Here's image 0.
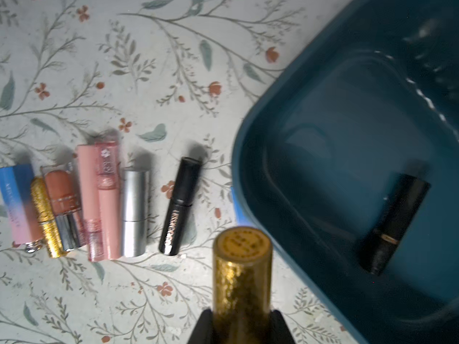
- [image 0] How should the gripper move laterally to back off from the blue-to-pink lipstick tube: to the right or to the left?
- Right
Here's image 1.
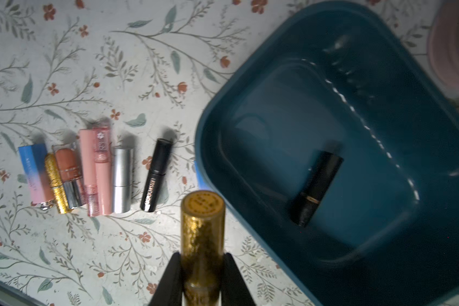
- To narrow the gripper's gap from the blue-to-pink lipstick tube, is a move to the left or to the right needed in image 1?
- Left
